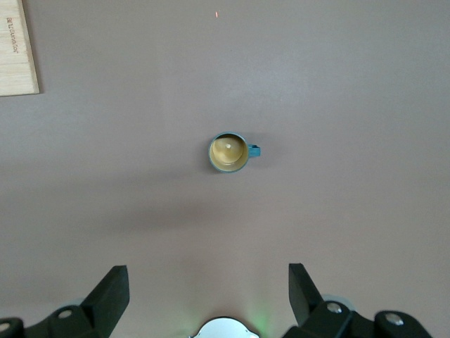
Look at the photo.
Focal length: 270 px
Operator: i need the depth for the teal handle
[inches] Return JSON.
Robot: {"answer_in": 24.0}
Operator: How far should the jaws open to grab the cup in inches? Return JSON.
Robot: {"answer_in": 3.6}
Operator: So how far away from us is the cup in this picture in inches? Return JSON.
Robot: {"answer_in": 24.8}
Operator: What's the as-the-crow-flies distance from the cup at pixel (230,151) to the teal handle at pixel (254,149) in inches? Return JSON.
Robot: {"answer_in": 2.2}
